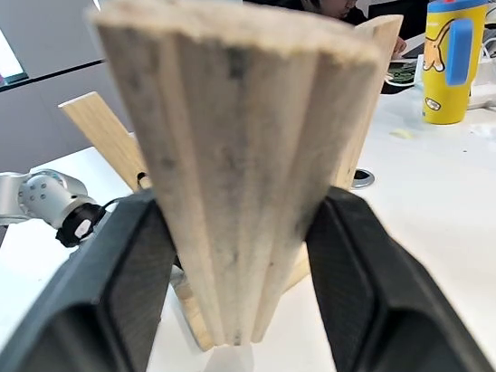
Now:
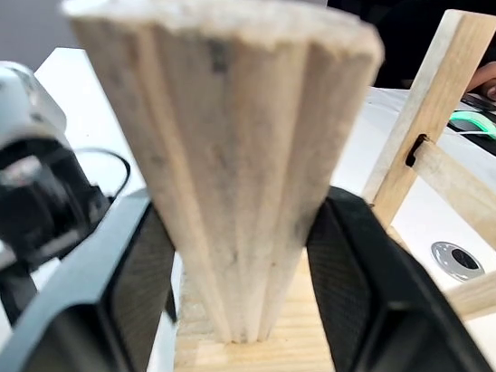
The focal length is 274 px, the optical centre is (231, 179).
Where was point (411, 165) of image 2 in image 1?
hidden
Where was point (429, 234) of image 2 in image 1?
hidden
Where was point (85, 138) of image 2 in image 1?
hidden
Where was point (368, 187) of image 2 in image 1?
hidden
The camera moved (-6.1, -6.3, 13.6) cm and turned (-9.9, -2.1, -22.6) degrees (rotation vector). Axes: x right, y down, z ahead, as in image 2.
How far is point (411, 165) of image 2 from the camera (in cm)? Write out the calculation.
Match in image 1: hidden, so can't triangulate
Estimated depth ≈ 21.1 cm
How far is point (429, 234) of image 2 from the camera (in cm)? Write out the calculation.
Match in image 1: hidden, so can't triangulate
Estimated depth ≈ 30.1 cm
